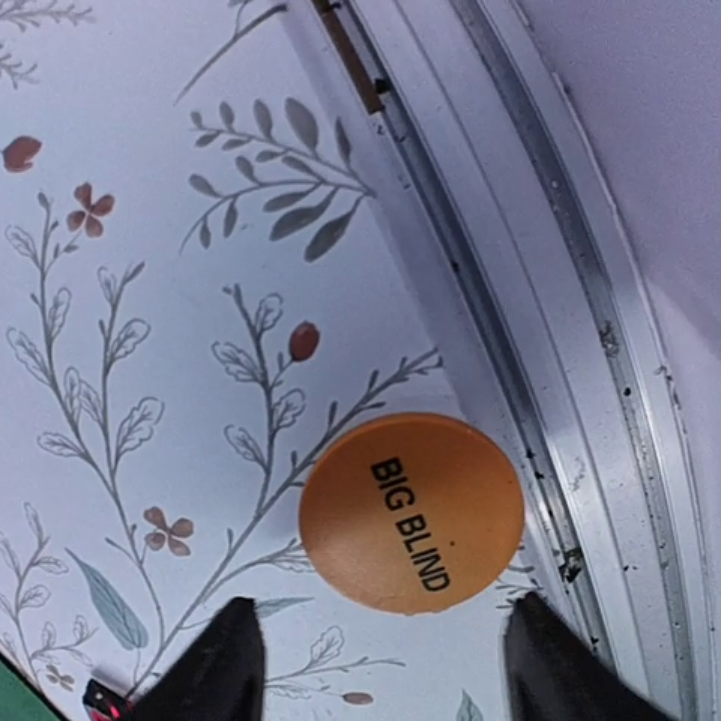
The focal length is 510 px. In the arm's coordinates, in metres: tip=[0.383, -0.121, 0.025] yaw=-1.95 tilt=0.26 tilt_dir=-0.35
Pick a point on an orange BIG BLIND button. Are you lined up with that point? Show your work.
Orange BIG BLIND button: pixel (410, 509)
Spot straight below the gripper: (384, 587)
Offset right in the image ≈ 0.006 m
Offset up in the image ≈ 0.020 m
Image right, in the arm's axes = (cos(yaw), sin(yaw)) = (cos(-1.95), sin(-1.95)) = (-0.370, -0.929)
Image up, in the arm's axes = (-sin(yaw), cos(yaw)) = (0.929, -0.370)
Move = offset right × image right + offset up × image up = 0.006 × (-0.370, -0.929) + 0.020 × (0.929, -0.370) = (0.016, -0.013) m
Goal = tip + move = (0.383, -0.121) + (0.016, -0.013) = (0.399, -0.134) m
Distance to move = √(0.016² + (-0.013)²) = 0.021 m
Lined up (within 0.02 m)? 0.021 ≥ 0.02, so no
